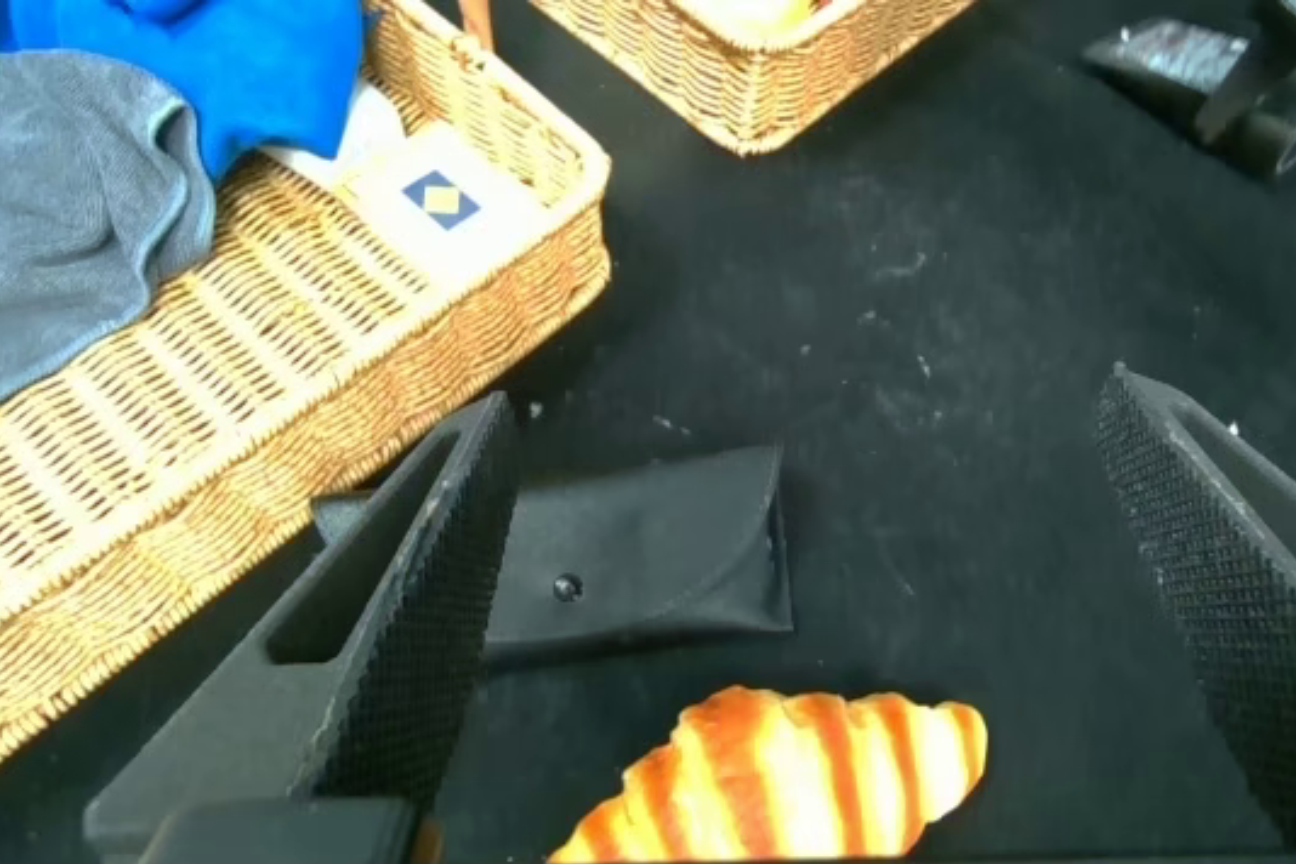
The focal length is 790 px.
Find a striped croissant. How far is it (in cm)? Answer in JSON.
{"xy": [789, 777], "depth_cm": 23.9}
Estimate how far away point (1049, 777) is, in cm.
29.0
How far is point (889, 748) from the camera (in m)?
0.258
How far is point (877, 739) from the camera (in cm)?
25.8
